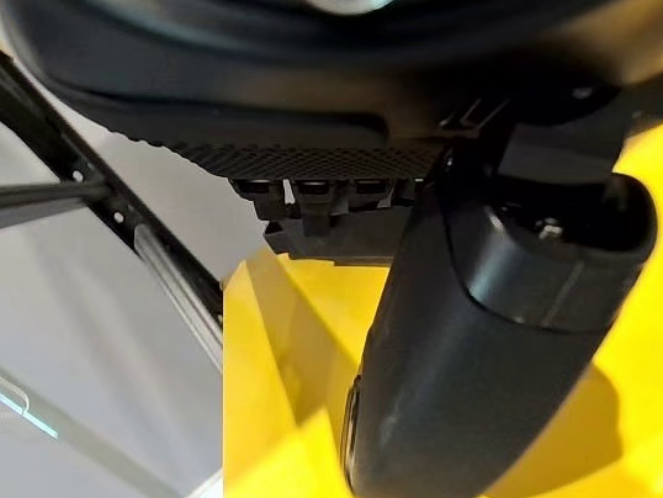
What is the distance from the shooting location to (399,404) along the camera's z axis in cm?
7.0

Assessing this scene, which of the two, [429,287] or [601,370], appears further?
[601,370]

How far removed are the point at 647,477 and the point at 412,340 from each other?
0.329ft

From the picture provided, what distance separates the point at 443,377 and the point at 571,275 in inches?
1.04

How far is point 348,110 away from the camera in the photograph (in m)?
0.06

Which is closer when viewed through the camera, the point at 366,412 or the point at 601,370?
the point at 366,412

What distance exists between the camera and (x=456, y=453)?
7.2 cm

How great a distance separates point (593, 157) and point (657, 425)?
0.11 metres

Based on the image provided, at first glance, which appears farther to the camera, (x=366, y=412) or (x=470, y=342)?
(x=366, y=412)

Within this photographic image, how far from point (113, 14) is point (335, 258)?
10.4 centimetres

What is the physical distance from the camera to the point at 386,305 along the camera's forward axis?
0.08m

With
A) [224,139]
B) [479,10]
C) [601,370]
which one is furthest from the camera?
[601,370]

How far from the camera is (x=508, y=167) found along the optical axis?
5.4 cm

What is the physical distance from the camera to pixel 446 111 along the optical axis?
0.179ft

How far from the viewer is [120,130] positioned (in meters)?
0.06

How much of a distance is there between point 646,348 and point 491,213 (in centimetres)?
12.1

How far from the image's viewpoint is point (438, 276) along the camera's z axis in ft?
0.20

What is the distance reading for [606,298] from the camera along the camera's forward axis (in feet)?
0.17

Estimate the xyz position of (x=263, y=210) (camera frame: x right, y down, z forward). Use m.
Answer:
(-0.023, -0.013, 0.126)

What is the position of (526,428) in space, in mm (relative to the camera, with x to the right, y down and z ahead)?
(35, 32, 66)

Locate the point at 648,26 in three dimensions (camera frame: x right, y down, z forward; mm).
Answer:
(36, -25, 41)

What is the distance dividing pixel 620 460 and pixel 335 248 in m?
0.11

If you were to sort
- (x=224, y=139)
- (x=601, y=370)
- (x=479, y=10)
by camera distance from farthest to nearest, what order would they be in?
(x=601, y=370) → (x=224, y=139) → (x=479, y=10)
